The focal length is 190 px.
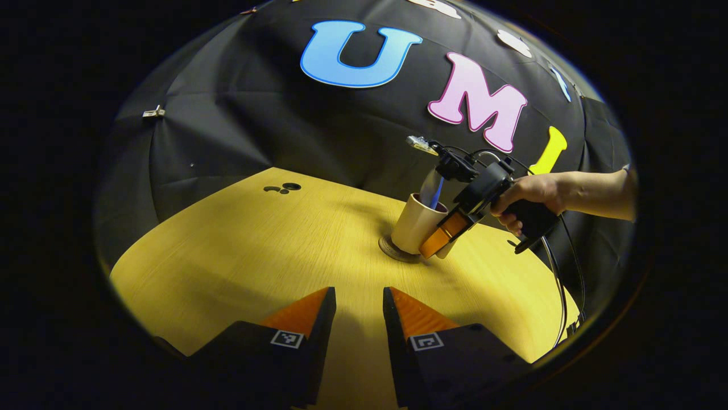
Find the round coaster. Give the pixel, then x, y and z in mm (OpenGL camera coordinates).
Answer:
(392,250), at (55, -92, -335)

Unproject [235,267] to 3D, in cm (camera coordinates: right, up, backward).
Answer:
(-17.2, -9.0, -18.6)

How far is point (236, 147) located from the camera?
17.62 inches

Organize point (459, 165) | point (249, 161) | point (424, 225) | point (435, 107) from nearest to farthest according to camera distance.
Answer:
1. point (459, 165)
2. point (424, 225)
3. point (435, 107)
4. point (249, 161)

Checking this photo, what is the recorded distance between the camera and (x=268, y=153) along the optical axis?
20.14 inches

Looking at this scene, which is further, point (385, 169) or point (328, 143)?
point (385, 169)

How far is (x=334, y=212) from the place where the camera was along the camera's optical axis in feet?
1.37

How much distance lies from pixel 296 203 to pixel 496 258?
0.57 metres

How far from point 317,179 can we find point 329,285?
17.01 inches

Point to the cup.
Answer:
[414,223]

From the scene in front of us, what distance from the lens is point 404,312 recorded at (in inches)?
3.99

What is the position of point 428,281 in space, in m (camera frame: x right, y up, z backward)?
(0.112, -0.144, -0.279)

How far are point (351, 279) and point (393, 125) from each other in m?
0.45

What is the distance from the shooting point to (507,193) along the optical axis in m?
0.20

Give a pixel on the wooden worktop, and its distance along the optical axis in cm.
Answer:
(244,256), 21.1 cm

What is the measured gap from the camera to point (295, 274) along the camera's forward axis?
222 millimetres

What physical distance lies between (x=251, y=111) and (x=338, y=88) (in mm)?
282

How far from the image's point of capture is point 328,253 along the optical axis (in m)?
0.28

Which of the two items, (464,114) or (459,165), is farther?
(464,114)

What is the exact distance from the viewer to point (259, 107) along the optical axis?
0.40 meters
